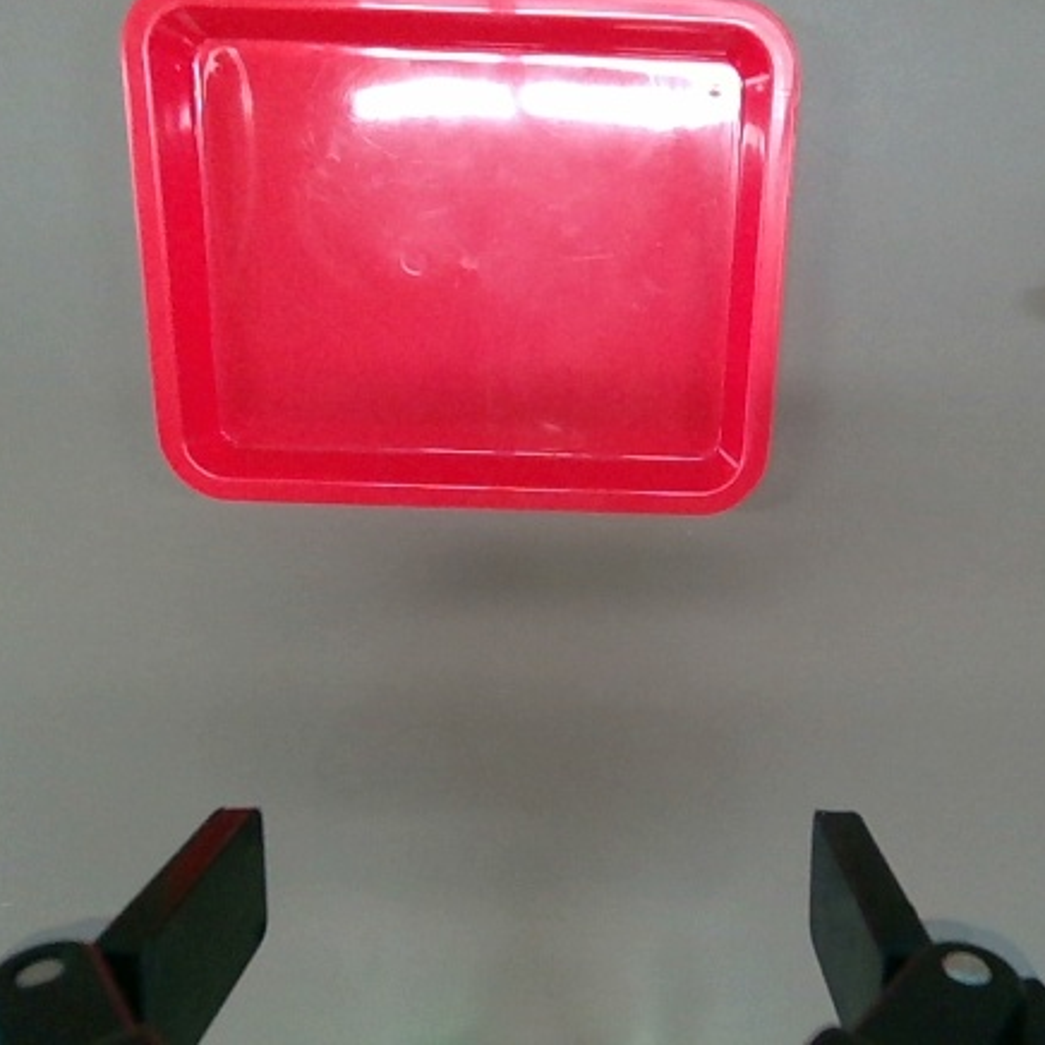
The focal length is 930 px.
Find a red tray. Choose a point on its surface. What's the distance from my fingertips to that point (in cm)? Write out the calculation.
Where the fingertips would meet: pixel (541, 831), depth ≈ 16.4 cm
Red tray: pixel (461, 228), depth ≈ 50.3 cm
Ahead = object depth - fingertip depth = 50.3 - 16.4 = 33.9 cm
Right of the fingertips ≈ -6.4 cm
Down from the fingertips ≈ -19.8 cm
Distance = √(ahead² + right² + down²) = √(33.9² + (-6.4)² + (-19.8)²) = 39.8 cm
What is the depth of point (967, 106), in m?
0.489
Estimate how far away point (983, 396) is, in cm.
53.5
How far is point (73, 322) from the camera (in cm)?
51.5
